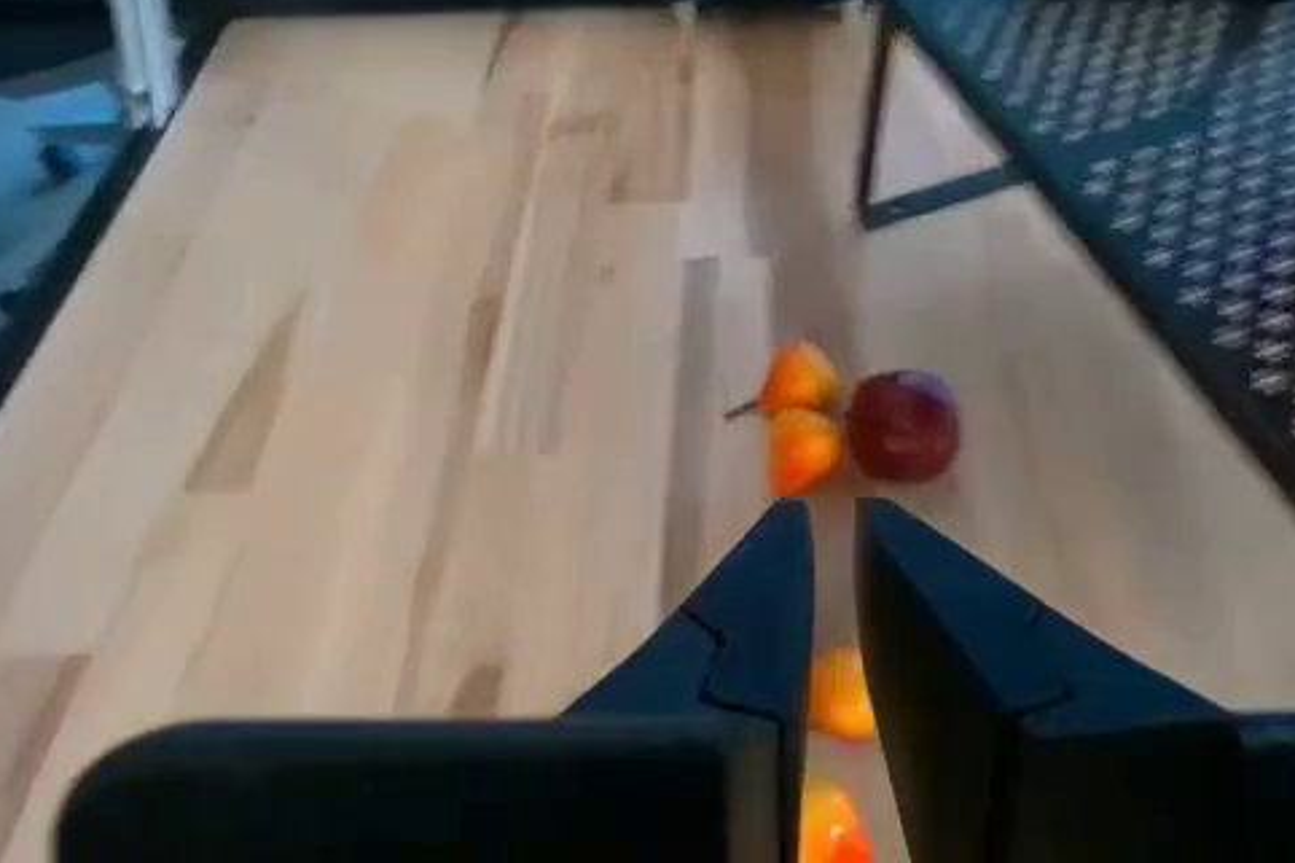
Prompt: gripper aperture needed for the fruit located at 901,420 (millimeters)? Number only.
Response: 44

